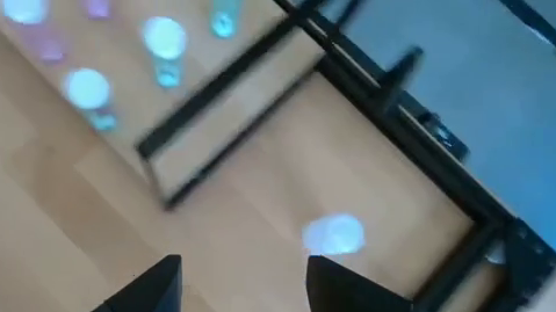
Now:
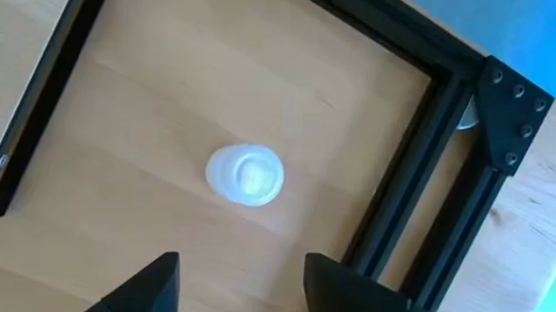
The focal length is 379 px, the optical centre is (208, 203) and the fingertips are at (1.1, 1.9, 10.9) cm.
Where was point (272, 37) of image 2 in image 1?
[370, 166]
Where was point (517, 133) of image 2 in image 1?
[534, 278]
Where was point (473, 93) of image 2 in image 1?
[502, 240]
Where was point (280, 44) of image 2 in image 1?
[374, 171]
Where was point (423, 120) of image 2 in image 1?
[464, 247]
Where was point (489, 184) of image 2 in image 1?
[508, 310]
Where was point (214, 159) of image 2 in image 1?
[311, 226]
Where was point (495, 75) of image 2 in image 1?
[521, 233]
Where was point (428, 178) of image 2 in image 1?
[461, 290]
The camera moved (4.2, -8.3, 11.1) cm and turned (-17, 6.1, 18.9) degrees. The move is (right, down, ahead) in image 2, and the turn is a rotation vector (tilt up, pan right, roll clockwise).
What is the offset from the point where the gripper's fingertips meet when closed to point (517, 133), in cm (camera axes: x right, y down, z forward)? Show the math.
In image 1: (534, 278)
Lens distortion: small
With the camera's turn undone = (534, 278) rotated by (17, -6.1, -18.9) degrees = (465, 68)
Disparity in y = 68 − 133 = -65 px
Pixels from centre = 68 − 203 = -135 px
Depth = (focal length × move down − pixels from centre × move ahead) ÷ disparity = (379 × (-8.3) − (-135) × 11.1) ÷ (-65) = (-3145.7 − (-1498.5)) ÷ (-65) = -1647.2 ÷ (-65) = 25.3 cm
Right of the camera ≈ 20.9 cm
Down from the camera ≈ -4.7 cm
From the fingertips = (right, down, depth) − fingertips = (20.9, -4.7, 25.3) − (1.1, 1.9, 10.9) = (19.8, -6.6, 14.4) cm
Between the fingers? no
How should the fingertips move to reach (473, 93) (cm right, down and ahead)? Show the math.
In image 1: (502, 240)
Lens distortion: small
With the camera's turn undone = (502, 240) rotated by (17, -6.1, -18.9) degrees = (433, 40)
Disparity in y = 40 − 93 = -53 px
Pixels from centre = 40 − 203 = -163 px
Depth = (focal length × move down − pixels from centre × move ahead) ÷ disparity = (379 × (-8.3) − (-163) × 11.1) ÷ (-53) = (-3145.7 − (-1809.3)) ÷ (-53) = -1336.4 ÷ (-53) = 25.2 cm
Right of the camera ≈ 17.9 cm
Down from the camera ≈ -7.5 cm
From the fingertips = (right, down, depth) − fingertips = (17.9, -7.5, 25.2) − (1.1, 1.9, 10.9) = (16.8, -9.4, 14.3) cm
Between the fingers? no
